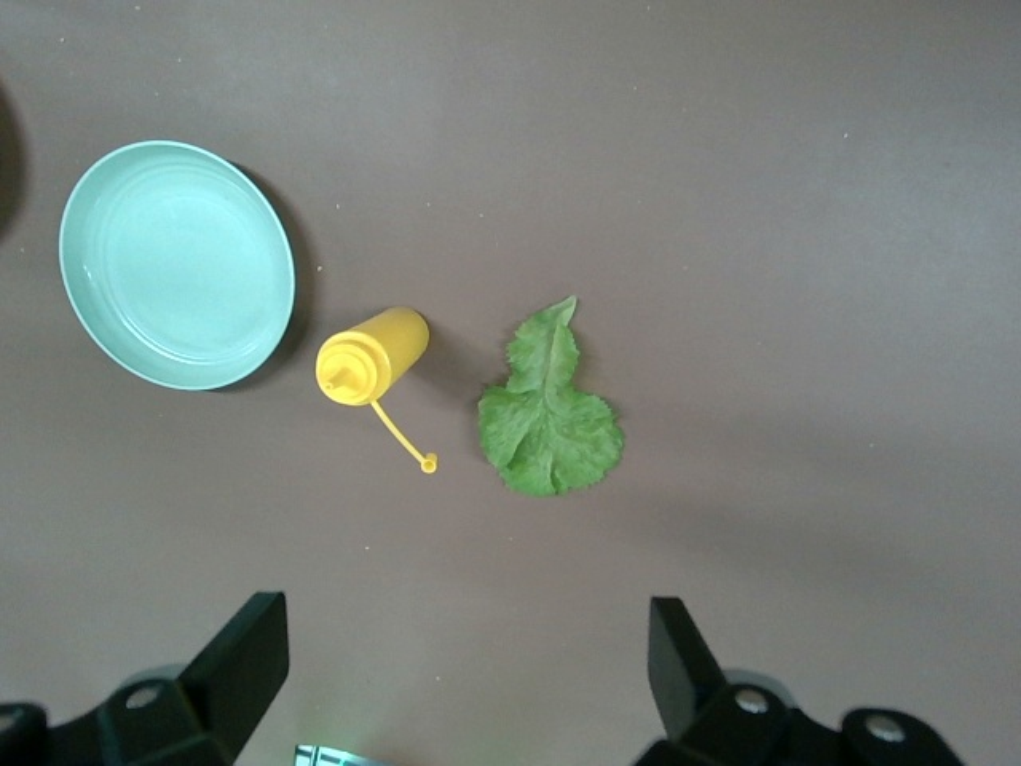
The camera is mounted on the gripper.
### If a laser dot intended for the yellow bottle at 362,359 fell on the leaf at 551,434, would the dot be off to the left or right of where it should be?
Right

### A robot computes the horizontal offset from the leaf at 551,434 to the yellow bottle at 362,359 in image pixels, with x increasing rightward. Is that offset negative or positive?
Negative

